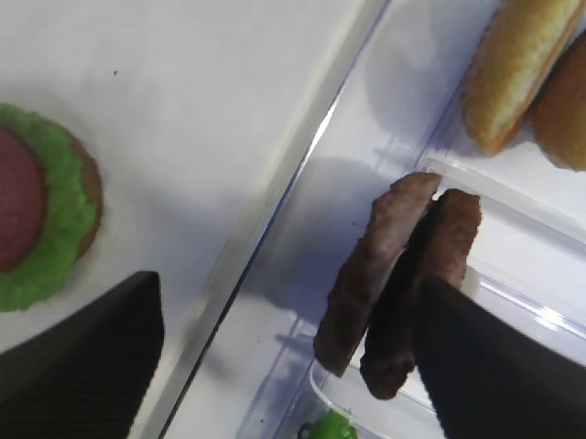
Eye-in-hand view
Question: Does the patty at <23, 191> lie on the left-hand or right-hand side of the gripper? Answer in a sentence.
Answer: For alignment with the patty at <23, 191>, the direction of travel is left.

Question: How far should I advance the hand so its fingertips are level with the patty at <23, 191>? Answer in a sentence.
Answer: Depth-wise, along the approach, the patty at <23, 191> lies in front of the fingers by 120 millimeters.

